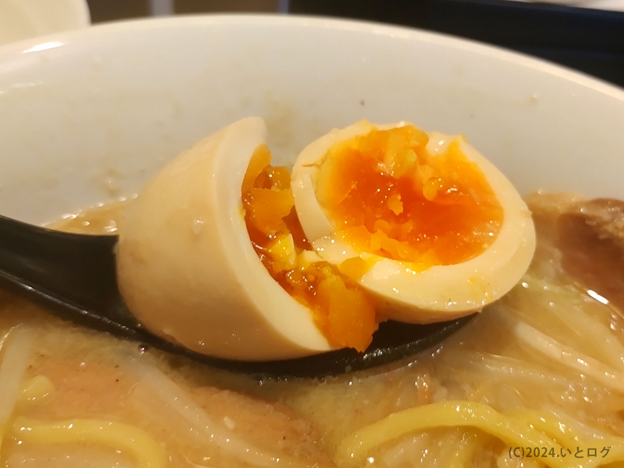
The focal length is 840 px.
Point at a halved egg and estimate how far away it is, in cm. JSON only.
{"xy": [412, 220], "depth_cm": 15.3}
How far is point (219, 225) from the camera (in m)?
0.135
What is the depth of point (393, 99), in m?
0.187
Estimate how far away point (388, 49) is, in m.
0.184
